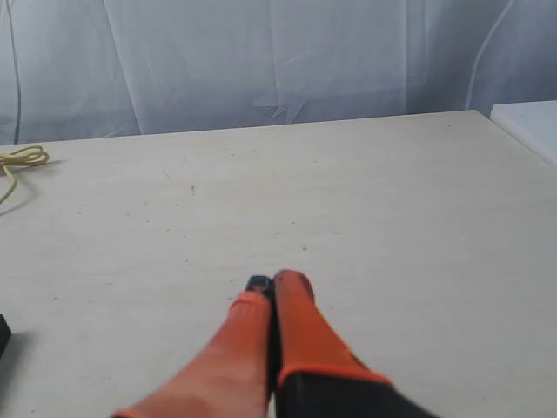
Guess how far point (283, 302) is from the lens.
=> Approx. 3.8 in.
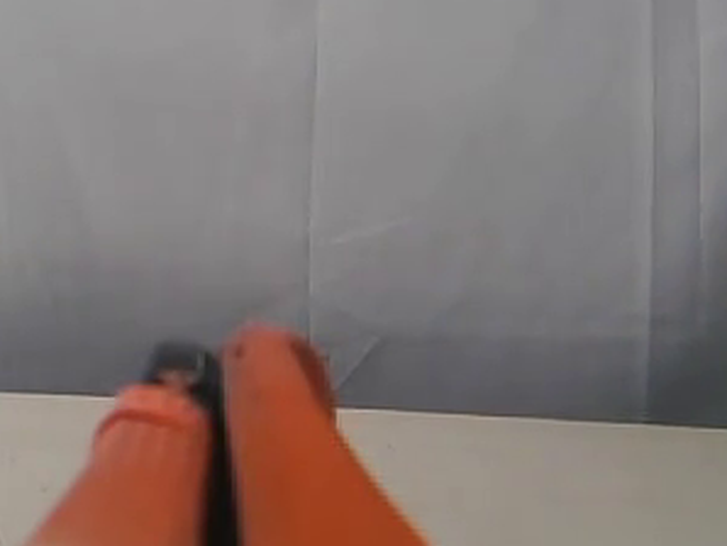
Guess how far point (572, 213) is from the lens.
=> Approx. 30.3 in.
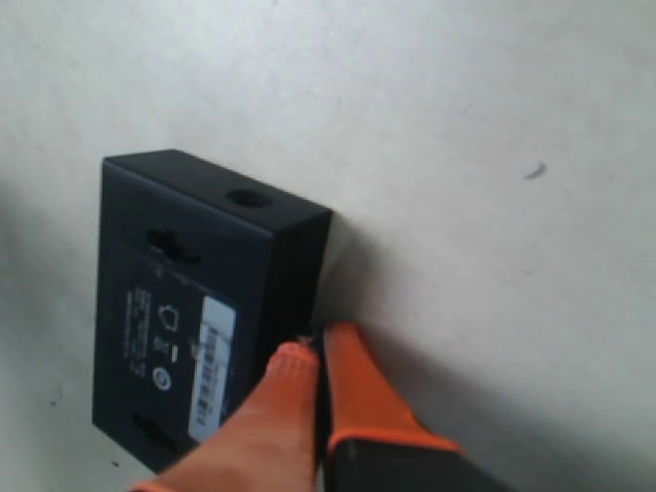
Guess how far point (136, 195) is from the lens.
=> Approx. 4.3 in.
